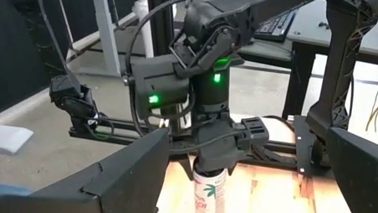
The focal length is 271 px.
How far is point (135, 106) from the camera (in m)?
0.341
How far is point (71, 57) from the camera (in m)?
2.897
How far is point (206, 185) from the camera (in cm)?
43.4
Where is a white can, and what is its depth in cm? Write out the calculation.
Location: (209, 200)
Endpoints: (194, 200), (225, 200)
Span in the image = 225 - 194 = 31 px
Real span ~ 5.4 cm
Distance from the camera = focal length * real span / span in the image = 271 * 5.4 / 31 = 47.2 cm
